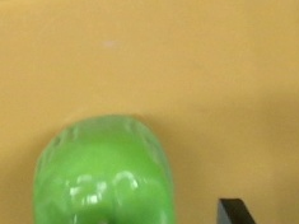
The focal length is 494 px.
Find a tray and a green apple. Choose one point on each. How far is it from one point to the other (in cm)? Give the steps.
Tray: at (66, 55), depth ≈ 26.1 cm
Green apple: at (106, 204), depth ≈ 18.2 cm
Difference in the image plane ≈ 5.6 cm
Depth difference = 26.1 − 18.2 = 7.9 cm
Total distance = √(difference in the image plane² + depth difference²) = √(5.6² + 7.9²) = 9.7 cm
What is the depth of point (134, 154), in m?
0.194
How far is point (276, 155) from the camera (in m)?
0.260
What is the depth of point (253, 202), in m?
0.261
